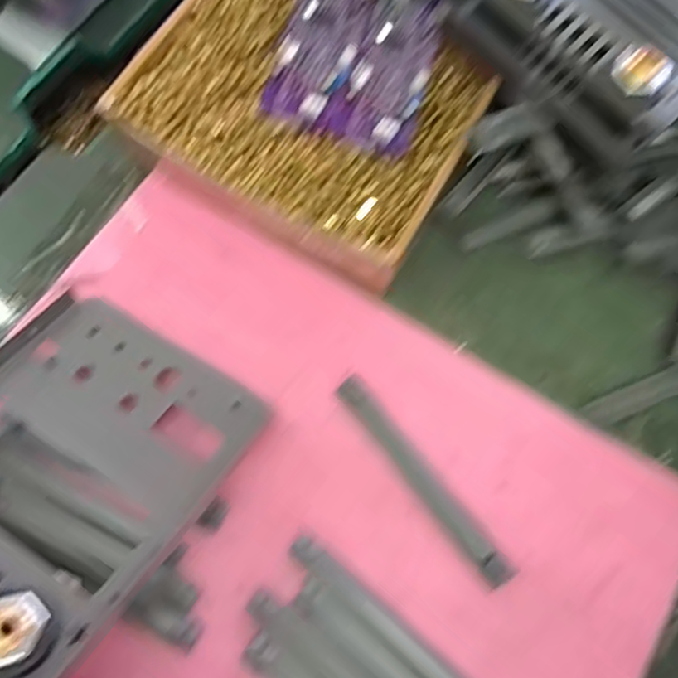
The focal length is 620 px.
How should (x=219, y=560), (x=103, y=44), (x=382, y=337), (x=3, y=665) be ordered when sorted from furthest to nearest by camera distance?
1. (x=103, y=44)
2. (x=382, y=337)
3. (x=219, y=560)
4. (x=3, y=665)

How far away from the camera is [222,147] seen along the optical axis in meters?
0.39

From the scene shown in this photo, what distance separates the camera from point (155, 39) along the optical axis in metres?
0.40

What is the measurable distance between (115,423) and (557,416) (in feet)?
0.89

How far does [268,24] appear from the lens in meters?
0.41

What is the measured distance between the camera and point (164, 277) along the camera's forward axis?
0.41 metres

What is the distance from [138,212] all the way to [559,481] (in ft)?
1.06

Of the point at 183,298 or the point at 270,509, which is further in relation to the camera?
the point at 183,298

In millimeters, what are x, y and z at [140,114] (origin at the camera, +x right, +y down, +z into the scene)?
(-125, -141, 386)

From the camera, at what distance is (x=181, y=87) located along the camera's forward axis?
15.68 inches

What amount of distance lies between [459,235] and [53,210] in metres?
0.28

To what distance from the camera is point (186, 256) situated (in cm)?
41.1

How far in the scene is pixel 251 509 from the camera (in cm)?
36.6

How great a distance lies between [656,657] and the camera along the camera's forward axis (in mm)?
357

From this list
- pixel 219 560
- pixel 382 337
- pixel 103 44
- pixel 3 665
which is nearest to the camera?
pixel 3 665

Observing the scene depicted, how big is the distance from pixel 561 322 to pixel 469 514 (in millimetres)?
143

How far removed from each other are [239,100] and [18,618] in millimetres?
317

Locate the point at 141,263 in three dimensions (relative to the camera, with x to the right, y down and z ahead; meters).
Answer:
(-0.131, -0.050, 0.410)

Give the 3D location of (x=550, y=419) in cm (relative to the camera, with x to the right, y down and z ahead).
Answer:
(13.6, 5.1, 39.5)

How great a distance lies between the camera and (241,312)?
40.5 centimetres

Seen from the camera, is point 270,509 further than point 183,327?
No

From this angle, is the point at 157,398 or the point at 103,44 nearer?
the point at 157,398

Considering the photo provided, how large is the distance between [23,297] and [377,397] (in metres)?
0.24
